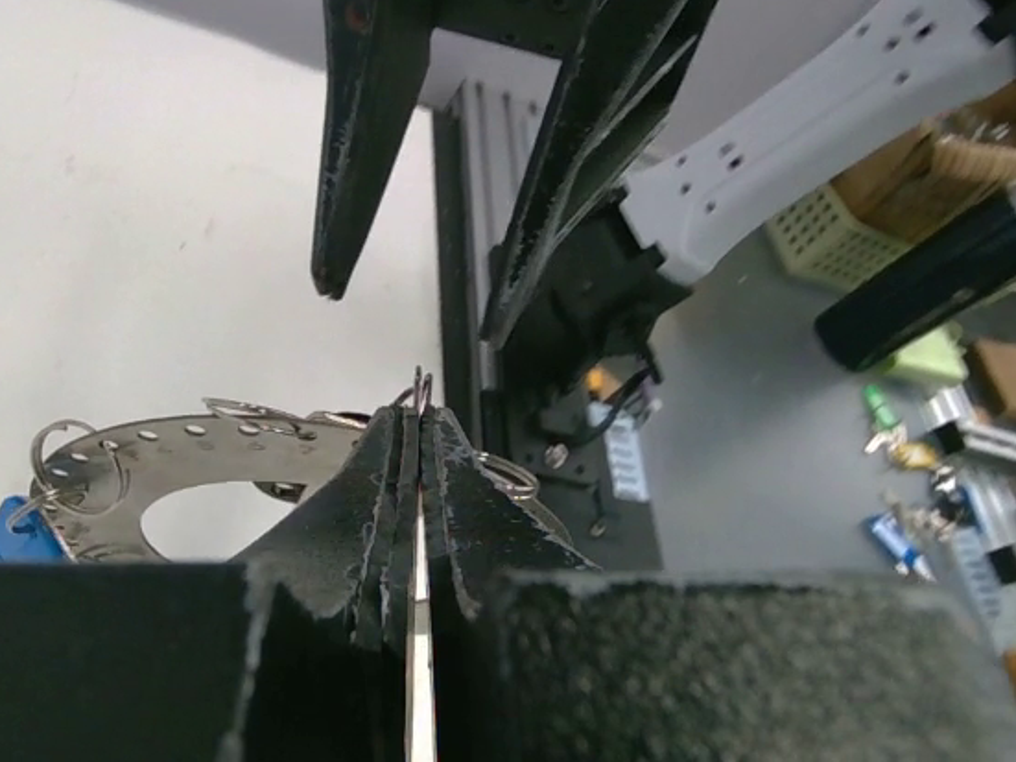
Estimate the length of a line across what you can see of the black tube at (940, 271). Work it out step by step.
Actual size ≈ 6.7 cm
Edges: (923, 242), (963, 308)
Size in pixels = √((963 - 923)² + (308 - 242)²) = 77 px
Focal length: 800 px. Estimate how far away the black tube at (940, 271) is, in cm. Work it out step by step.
Distance = focal length × actual size / size in pixels = 800 × 6.7 / 77 = 69.6 cm
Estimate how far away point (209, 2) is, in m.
0.658
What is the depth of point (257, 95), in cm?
62.4
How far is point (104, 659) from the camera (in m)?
0.031
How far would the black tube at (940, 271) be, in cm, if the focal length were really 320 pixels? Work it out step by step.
Distance = focal length × actual size / size in pixels = 320 × 6.7 / 77 = 27.8 cm
